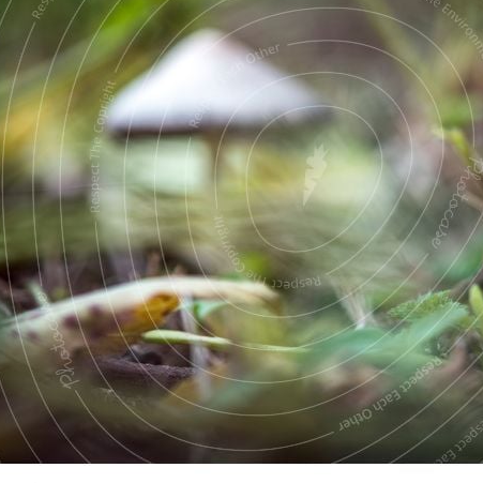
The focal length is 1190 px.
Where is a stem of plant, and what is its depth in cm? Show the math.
Location: (212, 341)
Endpoints: (144, 334), (304, 351)
Apparent size = √((304 − 144)² + (351 − 334)²) = 161 px
True size ≈ 3.2 cm
Depth = focal length × true size ÷ apparent size = 1190 × 3.2 ÷ 161 = 23.7 cm
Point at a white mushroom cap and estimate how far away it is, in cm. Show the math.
Location: (211, 91)
Endpoints: (115, 97), (305, 87)
Apparent size = √((305 − 115)² + (97 − 87)²) = 190 px
True size ≈ 4.4 cm
Depth = focal length × true size ÷ apparent size = 1190 × 4.4 ÷ 190 = 27.6 cm
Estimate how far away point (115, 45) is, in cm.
26.1
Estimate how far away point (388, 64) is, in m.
0.266
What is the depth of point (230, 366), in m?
0.237
